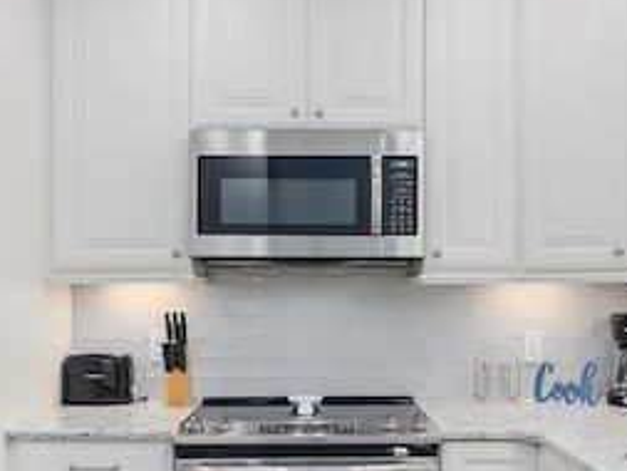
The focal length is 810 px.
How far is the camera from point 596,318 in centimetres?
306

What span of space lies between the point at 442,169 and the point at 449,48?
1.37ft

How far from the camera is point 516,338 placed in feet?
10.1

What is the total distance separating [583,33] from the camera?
270cm

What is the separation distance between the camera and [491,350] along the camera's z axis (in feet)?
10.0

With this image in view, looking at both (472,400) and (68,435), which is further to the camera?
(472,400)

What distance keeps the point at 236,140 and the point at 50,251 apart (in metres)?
0.75

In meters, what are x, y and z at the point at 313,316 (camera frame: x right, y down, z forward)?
(0.00, 0.31, 3.05)

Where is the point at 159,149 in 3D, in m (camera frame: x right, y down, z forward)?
(-0.53, -0.29, 2.79)

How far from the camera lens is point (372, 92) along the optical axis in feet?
9.25

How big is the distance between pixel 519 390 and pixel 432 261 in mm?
646

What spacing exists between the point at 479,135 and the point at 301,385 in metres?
1.12

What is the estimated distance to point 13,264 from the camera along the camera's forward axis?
2460 mm

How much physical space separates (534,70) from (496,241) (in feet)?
1.94

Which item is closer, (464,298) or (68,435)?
(68,435)

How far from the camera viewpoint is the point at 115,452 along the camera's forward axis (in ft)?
7.90

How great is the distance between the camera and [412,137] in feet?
8.95

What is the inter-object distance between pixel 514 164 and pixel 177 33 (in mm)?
1241

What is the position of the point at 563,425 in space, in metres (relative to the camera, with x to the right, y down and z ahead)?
(0.77, 0.58, 2.45)

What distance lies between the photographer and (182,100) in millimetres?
2800
